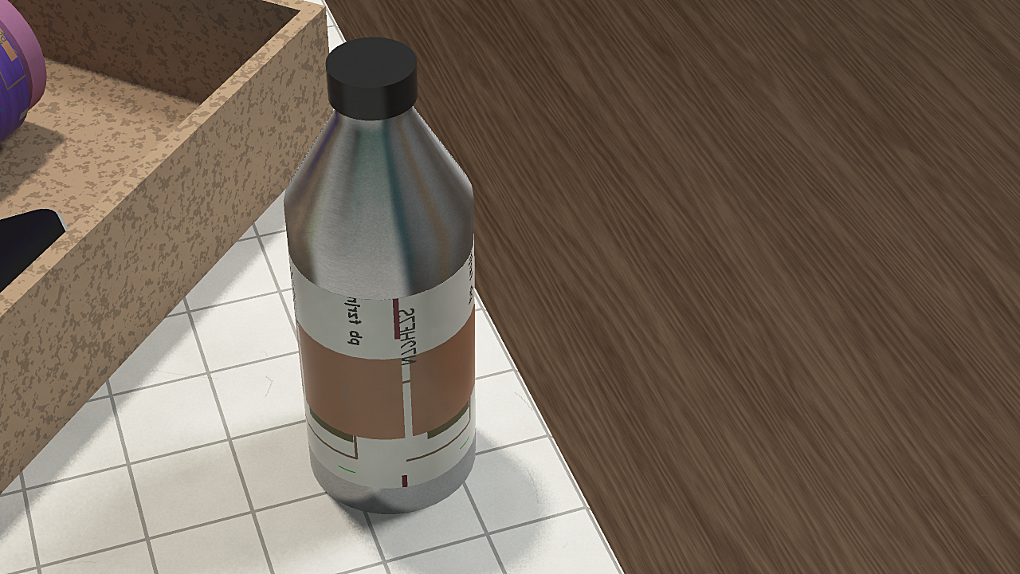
> What depth would a depth sensor at the camera report for the bottle at x=383, y=291? (in centimeters) No need to be exact.
~57 centimeters
> Please report the distance between the lens and point x=984, y=480. (in centimeters) No need to be exact.
~182 centimeters
> How far away from the viewer does point x=153, y=253 sit? (in centimeters) No need to be exact.
~70 centimeters
> depth of point x=154, y=67
(in centimeters) No need to be exact.
~85 centimeters
